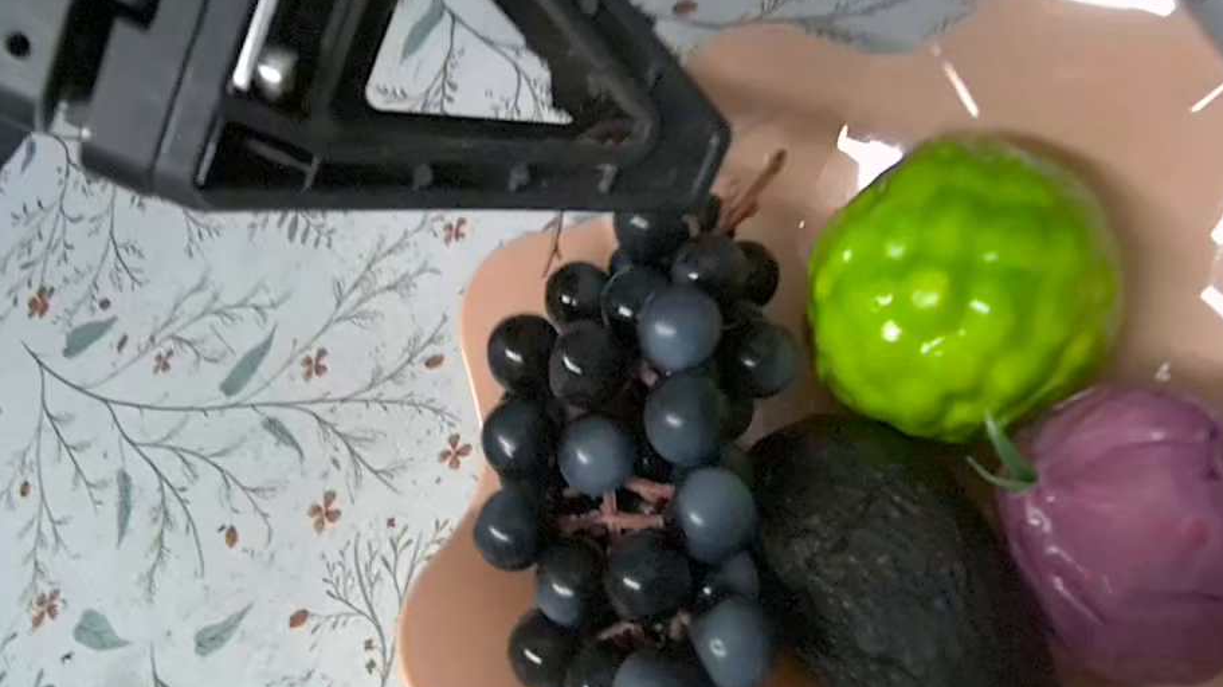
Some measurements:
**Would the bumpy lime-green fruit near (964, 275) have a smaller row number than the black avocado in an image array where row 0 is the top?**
yes

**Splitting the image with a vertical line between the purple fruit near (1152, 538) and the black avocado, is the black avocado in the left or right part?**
left

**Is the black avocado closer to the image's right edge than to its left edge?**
yes

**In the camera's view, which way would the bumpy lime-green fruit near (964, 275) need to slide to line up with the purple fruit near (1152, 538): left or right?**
right

